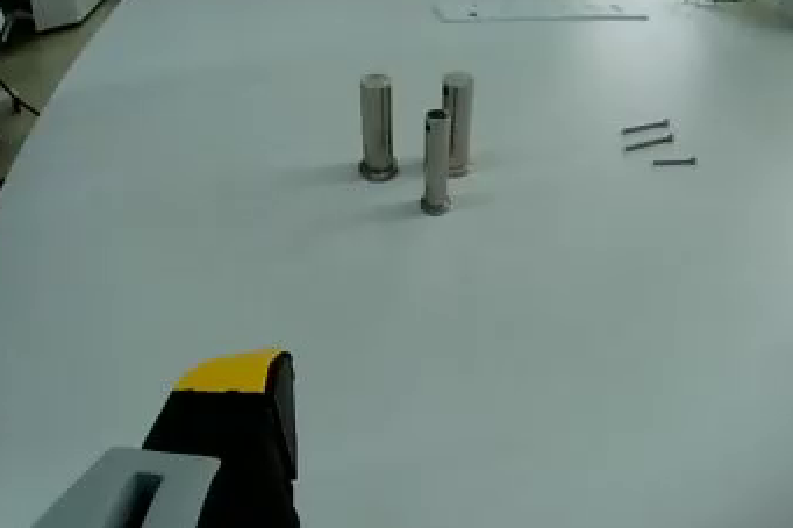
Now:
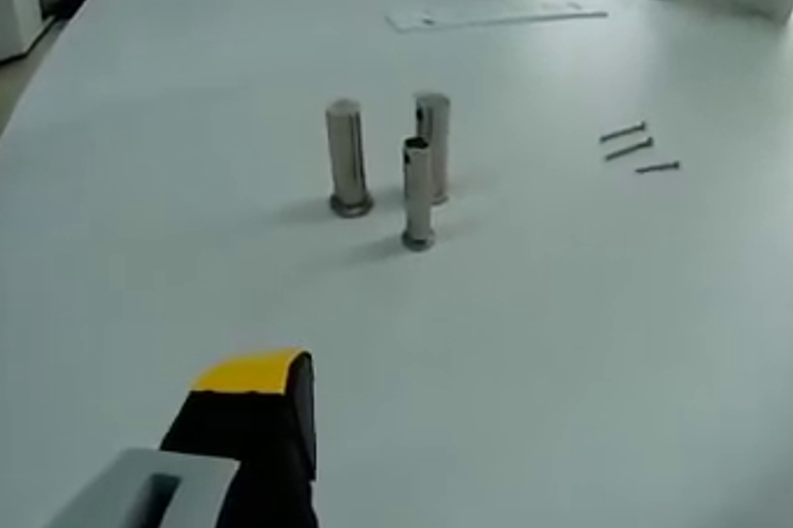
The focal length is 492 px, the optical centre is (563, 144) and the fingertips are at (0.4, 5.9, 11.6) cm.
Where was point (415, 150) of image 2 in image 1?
[435, 120]
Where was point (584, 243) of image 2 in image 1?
[593, 225]
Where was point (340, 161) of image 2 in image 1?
[370, 130]
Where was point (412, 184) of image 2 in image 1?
[431, 153]
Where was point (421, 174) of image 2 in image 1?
[439, 144]
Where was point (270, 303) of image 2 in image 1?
[287, 265]
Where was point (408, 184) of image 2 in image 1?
[427, 153]
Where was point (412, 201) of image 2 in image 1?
[430, 169]
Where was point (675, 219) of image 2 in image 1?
[691, 213]
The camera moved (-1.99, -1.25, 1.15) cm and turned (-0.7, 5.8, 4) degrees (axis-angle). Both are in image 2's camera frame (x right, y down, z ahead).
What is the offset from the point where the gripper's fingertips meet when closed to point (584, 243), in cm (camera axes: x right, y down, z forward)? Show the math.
In image 1: (593, 225)
Lens distortion: small
With the camera's turn undone = (593, 225) rotated by (0.7, -5.8, -4) degrees = (549, 218)
Parallax in x = 549 - 584 = -35 px
Pixels from centre = 549 - 563 = -14 px
Depth = (focal length * move right - pixels from centre * move ahead) / parallax = (492 * (-1.99) - (-14) * 1.15) / (-35) = (-979.08 - (-16.1)) / (-35) = -962.98 / (-35) = 27.5 cm
Right of the camera = (x - centre x) * depth / focal length = (584 - 563) * 27.5 / 492 = 1.2 cm
Down from the camera = (y - centre y) * depth / focal length = (243 - 144) * 27.5 / 492 = 5.5 cm
From the fingertips = (right, down, depth) - fingertips = (1.2, 5.5, 27.5) - (0.4, 5.9, 11.6) = (0.8, -0.4, 15.9) cm
Between the fingers? no
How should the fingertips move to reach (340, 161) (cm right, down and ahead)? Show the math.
In image 1: (370, 130)
Lens distortion: too large to triangulate
Depth ~ 24.5 cm
Right of the camera ~ -12.0 cm
Down from the camera ~ 0.9 cm
From the fingertips = (right, down, depth) - fingertips = (-12.0, 0.9, 24.5) - (0.4, 5.9, 11.6) = (-12.4, -5.0, 12.9) cm
Between the fingers? no
